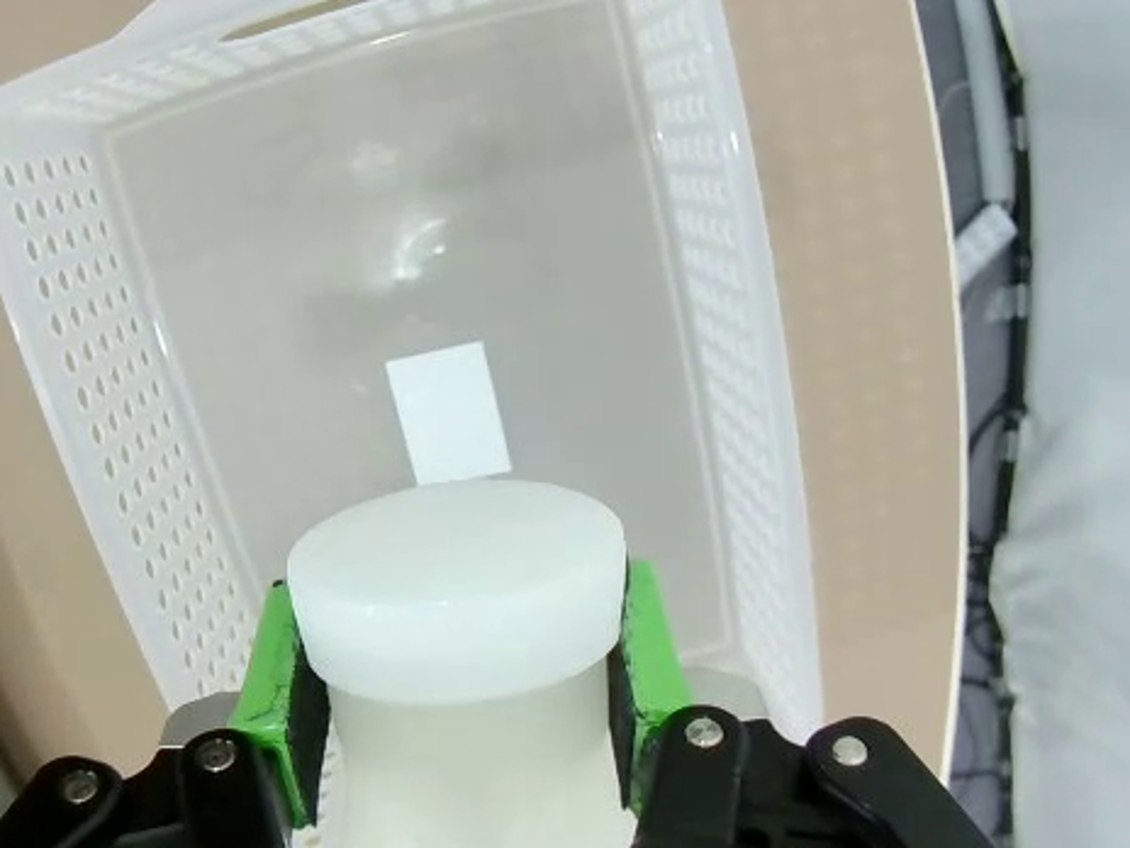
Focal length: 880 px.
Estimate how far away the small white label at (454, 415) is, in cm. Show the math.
Real span: about 3.6 cm
Opposite edges: (403, 427), (498, 405)
Span in the image = sqrt((498 - 403)^2 + (427 - 405)^2) = 98 px
Distance from the camera = focal length * real span / span in the image = 880 * 3.6 / 98 = 32.3 cm
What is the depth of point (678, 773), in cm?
9.8
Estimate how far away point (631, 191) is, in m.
0.296
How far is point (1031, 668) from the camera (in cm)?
124.8
